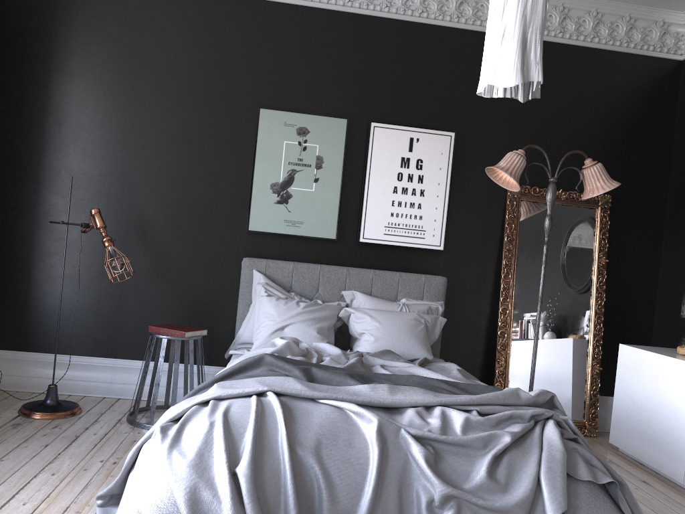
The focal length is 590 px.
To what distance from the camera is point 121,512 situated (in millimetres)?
2576

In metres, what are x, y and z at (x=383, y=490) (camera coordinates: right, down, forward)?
(0.17, 0.93, 2.48)

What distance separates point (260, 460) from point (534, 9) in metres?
1.92

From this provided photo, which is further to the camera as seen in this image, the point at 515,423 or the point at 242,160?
the point at 242,160

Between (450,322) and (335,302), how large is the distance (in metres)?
1.12

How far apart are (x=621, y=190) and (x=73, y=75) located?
16.3 ft

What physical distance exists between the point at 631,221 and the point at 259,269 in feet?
11.4

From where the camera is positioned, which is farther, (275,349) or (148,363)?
(148,363)

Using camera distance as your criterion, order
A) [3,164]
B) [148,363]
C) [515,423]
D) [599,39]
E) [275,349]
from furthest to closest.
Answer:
[599,39], [3,164], [148,363], [275,349], [515,423]

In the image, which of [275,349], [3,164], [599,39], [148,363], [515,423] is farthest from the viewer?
[599,39]

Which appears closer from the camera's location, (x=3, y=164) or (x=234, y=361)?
(x=234, y=361)

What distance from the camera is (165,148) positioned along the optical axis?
5063 millimetres

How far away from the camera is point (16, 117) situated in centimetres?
493

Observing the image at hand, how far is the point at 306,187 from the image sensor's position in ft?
16.9

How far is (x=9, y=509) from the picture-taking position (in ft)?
9.41

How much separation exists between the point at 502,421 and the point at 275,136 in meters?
3.25

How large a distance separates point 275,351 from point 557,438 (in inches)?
65.0

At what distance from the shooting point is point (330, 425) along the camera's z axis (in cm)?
264

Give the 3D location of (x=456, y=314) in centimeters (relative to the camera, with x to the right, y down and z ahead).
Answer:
(103, 42, 538)

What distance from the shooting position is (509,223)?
5351 millimetres

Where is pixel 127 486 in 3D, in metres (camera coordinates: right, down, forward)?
(-1.01, 1.02, 2.78)

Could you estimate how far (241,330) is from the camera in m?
4.85

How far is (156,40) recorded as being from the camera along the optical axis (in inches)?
198
